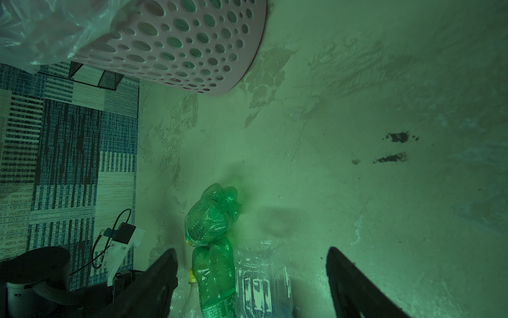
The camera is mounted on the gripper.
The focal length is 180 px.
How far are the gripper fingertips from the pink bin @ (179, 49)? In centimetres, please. ~21.9 cm
